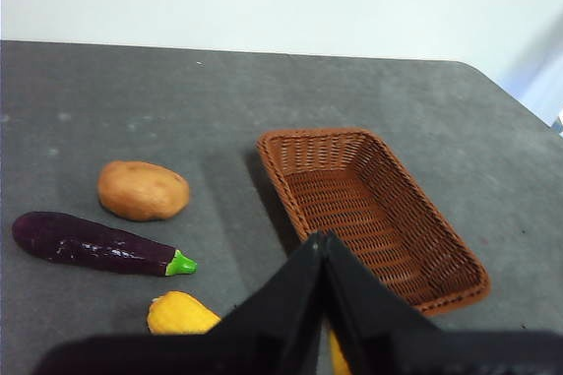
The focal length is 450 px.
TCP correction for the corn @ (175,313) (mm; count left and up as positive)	(+124, -186)
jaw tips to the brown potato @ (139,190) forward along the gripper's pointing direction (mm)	304
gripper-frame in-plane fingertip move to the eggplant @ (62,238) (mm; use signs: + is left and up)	(+237, -142)
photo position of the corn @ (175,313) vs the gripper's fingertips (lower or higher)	lower
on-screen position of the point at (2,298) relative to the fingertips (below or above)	below
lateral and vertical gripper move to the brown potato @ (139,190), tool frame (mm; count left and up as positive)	(+188, -122)
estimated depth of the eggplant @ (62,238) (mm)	410
